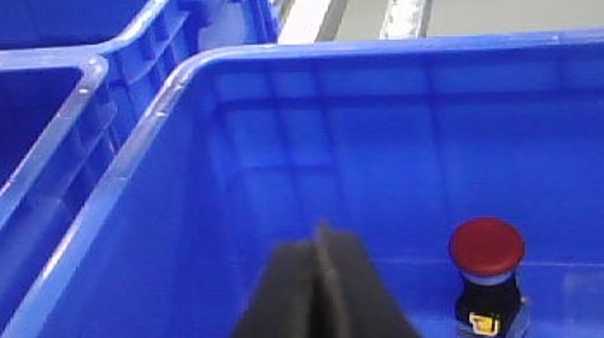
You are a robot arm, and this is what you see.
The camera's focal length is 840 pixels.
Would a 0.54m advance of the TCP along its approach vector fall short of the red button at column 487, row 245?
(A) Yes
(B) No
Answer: B
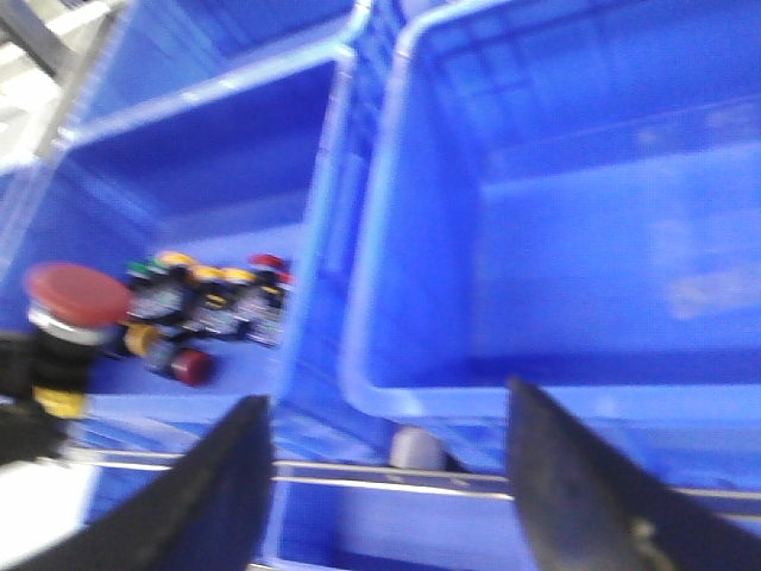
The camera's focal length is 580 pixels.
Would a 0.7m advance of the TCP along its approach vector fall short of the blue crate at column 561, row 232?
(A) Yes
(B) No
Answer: B
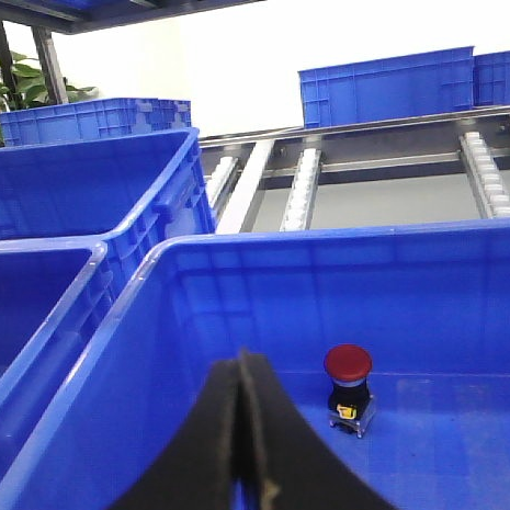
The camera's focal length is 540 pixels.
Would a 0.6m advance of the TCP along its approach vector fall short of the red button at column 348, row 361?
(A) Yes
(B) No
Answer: B
